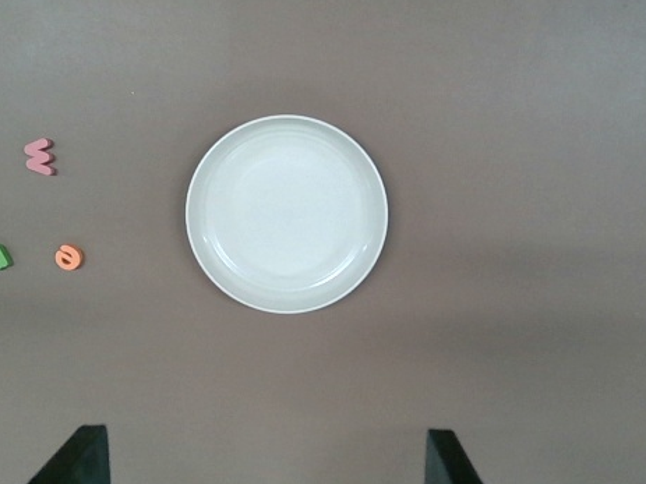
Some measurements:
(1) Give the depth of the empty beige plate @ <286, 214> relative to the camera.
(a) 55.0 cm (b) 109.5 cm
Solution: (a)
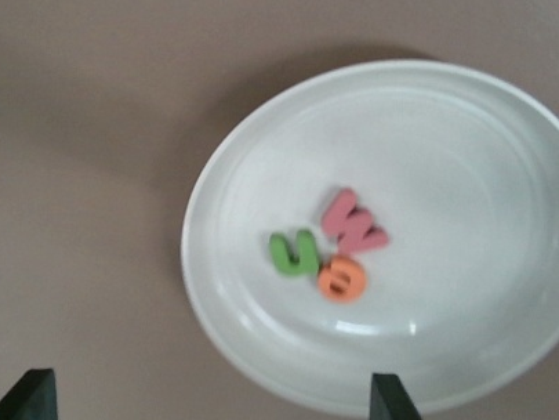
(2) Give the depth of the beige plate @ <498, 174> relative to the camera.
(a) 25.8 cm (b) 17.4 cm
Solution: (a)
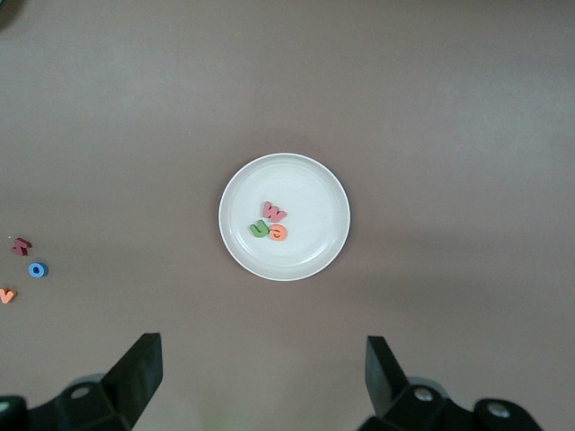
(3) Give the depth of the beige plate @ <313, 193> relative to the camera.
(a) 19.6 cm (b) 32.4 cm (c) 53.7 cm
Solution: (c)
